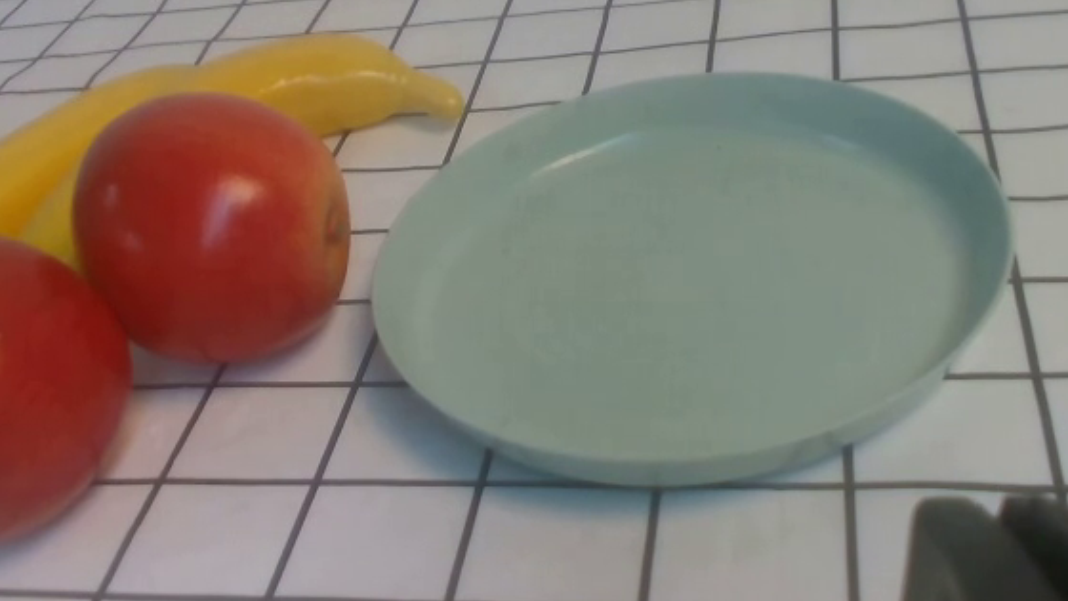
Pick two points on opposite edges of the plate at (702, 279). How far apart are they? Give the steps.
Real size: about 18.9 cm
Edge pixels: (375, 325), (1012, 234)
Apparent size = sqrt((1012 - 375)^2 + (325 - 234)^2) = 643 px
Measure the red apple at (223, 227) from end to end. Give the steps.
Real size: about 7.8 cm
Edge pixels: (75, 227), (348, 227)
Apparent size = 348 - 75 = 273 px
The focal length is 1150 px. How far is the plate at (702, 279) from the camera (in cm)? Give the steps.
Distance = focal length * real size / apparent size = 1150 * 18.9 / 643 = 33.8 cm
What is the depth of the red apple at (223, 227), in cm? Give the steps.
Distance = focal length * real size / apparent size = 1150 * 7.8 / 273 = 32.9 cm
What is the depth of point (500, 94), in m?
0.492
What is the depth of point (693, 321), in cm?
35.0
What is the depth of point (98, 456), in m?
0.321
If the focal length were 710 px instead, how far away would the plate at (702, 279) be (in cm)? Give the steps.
Distance = focal length * real size / apparent size = 710 * 18.9 / 643 = 20.9 cm
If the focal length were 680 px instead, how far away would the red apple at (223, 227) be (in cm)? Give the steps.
Distance = focal length * real size / apparent size = 680 * 7.8 / 273 = 19.4 cm
